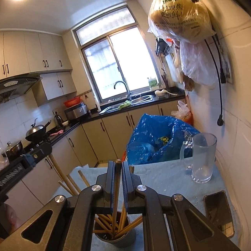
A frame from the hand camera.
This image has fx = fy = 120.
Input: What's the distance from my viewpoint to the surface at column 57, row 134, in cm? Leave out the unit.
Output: 130.9
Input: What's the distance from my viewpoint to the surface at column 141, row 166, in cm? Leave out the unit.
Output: 48.3
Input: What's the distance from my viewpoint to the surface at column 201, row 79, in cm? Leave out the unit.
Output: 42.0
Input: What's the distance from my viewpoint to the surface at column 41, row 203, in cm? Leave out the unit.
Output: 73.1
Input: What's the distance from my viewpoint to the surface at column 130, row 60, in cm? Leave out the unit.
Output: 174.6
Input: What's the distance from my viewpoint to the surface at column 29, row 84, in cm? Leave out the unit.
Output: 101.5
